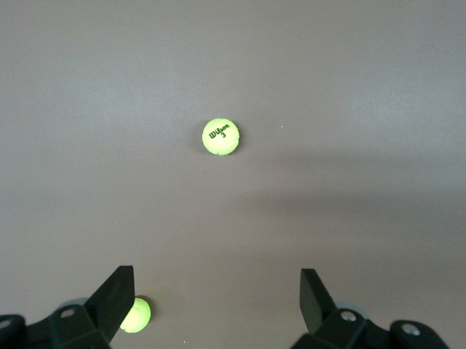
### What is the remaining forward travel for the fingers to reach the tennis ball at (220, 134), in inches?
It's 13.9 inches.

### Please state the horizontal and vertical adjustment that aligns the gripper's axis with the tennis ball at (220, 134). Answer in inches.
It's 0.6 inches left and 4.3 inches up in the gripper's frame.

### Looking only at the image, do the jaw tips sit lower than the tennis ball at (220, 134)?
Yes.

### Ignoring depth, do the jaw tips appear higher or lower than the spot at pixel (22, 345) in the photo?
The jaw tips are higher in the photo.

